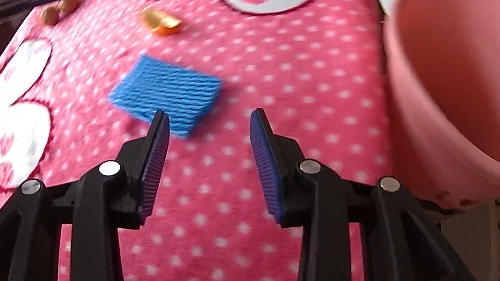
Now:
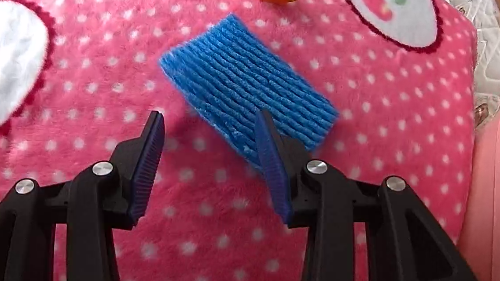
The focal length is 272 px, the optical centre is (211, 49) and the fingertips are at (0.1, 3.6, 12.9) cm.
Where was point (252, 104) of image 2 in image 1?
[162, 97]
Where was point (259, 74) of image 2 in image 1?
[165, 80]
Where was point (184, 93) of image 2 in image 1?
[124, 108]
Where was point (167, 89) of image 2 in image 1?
[119, 110]
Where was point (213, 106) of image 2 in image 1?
[139, 107]
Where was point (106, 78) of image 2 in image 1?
[86, 119]
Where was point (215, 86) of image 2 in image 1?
[138, 97]
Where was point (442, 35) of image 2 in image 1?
out of view
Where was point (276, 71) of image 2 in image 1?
[176, 74]
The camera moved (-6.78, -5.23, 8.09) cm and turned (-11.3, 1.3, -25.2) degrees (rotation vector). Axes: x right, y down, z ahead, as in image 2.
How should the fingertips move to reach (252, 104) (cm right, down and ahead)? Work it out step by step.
Match in image 1: (162, 97)
Lens distortion: small
Without the rotation = (162, 97) rotated by (11.3, -1.3, 25.2) degrees = (152, 18)
Parallax in x = 152 - 252 = -100 px
Pixels from centre = 152 - 211 = -59 px
Depth = (focal length * move right - pixels from centre * move ahead) / parallax = (272 * (-6.78) - (-59) * 8.09) / (-100) = (-1844.16 - (-477.31)) / (-100) = -1366.85 / (-100) = 13.7 cm
Right of the camera = (x - centre x) * depth / focal length = (252 - 211) * 13.7 / 272 = 2.1 cm
Down from the camera = (y - centre y) * depth / focal length = (104 - 49) * 13.7 / 272 = 2.8 cm
Offset = (right, down, depth) - fingertips = (2.1, 2.8, 13.7) - (0.1, 3.6, 12.9) = (2.0, -0.8, 0.8) cm
Between the fingers? maybe
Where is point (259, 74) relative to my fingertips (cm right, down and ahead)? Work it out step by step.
Match in image 1: (165, 80)
Lens distortion: small
Without the rotation = (165, 80) rotated by (11.3, -1.3, 25.2) degrees = (161, 4)
Parallax in x = 161 - 259 = -98 px
Pixels from centre = 161 - 211 = -50 px
Depth = (focal length * move right - pixels from centre * move ahead) / parallax = (272 * (-6.78) - (-50) * 8.09) / (-98) = (-1844.16 - (-404.5)) / (-98) = -1439.66 / (-98) = 14.7 cm
Right of the camera = (x - centre x) * depth / focal length = (259 - 211) * 14.7 / 272 = 2.6 cm
Down from the camera = (y - centre y) * depth / focal length = (74 - 49) * 14.7 / 272 = 1.4 cm
Offset = (right, down, depth) - fingertips = (2.6, 1.4, 14.7) - (0.1, 3.6, 12.9) = (2.5, -2.2, 1.8) cm
Between the fingers? no
